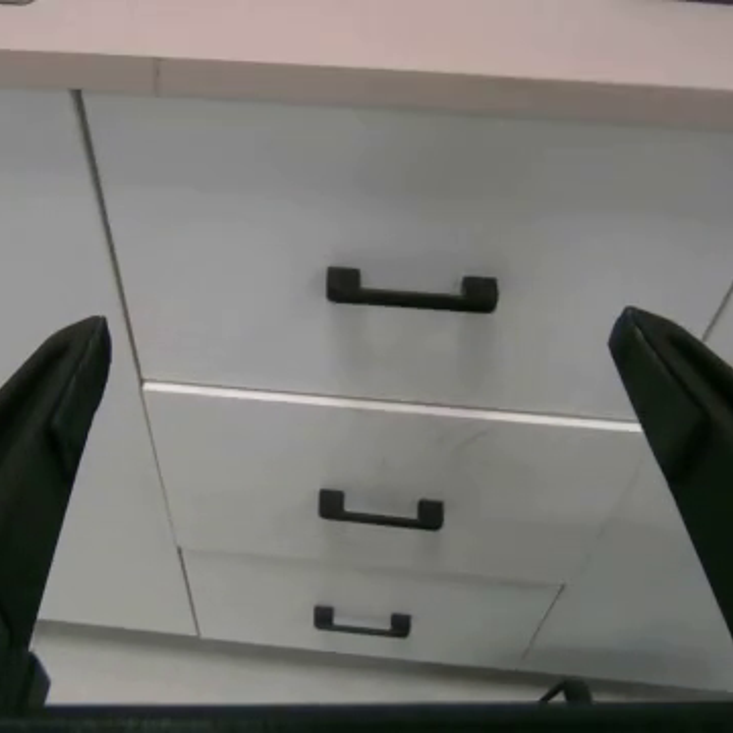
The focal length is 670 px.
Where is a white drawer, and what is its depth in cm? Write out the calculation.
Location: (475, 619)
Edge pixels: (192, 595), (537, 628)
Apparent span = sqrt((537 - 192)^2 + (628 - 595)^2) = 347 px
Actual span: about 36.0 cm
Depth = focal length * actual span / apparent span = 670 * 36.0 / 347 = 69.5 cm
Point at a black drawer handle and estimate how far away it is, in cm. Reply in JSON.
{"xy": [398, 624], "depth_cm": 70.0}
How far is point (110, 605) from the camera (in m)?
0.732
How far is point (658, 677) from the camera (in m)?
0.738
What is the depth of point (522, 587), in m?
0.638
